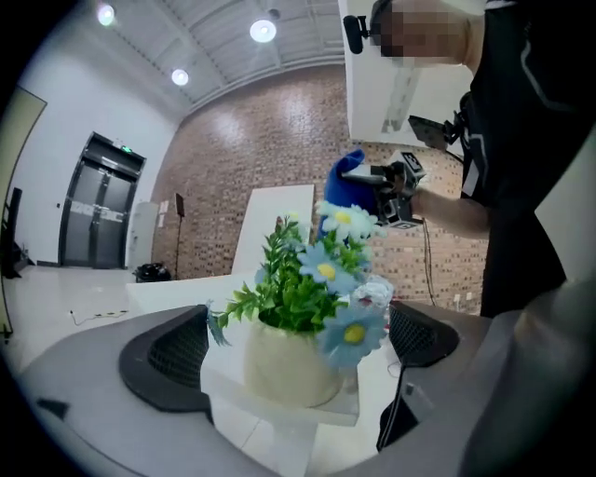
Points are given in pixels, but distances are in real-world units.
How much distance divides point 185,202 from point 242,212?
154.9 centimetres

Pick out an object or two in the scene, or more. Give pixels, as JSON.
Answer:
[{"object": "cream flower pot", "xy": [278, 363]}]

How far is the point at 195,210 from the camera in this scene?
2212 mm

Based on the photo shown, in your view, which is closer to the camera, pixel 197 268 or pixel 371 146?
pixel 371 146

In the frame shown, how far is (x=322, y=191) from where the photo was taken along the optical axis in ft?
5.54

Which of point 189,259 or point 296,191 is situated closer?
point 296,191

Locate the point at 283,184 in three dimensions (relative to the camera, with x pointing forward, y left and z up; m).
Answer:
(1.833, 0.237, 0.717)

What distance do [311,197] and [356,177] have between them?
1.51 m

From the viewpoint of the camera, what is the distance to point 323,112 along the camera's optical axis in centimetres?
186.5

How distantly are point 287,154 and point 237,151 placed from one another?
3.266 feet

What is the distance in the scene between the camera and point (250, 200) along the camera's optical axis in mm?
1869

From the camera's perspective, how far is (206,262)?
199.3 cm

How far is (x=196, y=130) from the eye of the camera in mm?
2691

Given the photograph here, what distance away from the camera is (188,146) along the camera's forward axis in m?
2.65

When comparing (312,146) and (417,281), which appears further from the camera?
(312,146)

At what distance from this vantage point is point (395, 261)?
139.3 centimetres

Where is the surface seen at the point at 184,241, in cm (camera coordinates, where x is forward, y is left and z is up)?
(218.5, 215.5, -7.4)

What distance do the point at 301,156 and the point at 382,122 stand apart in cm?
114.9
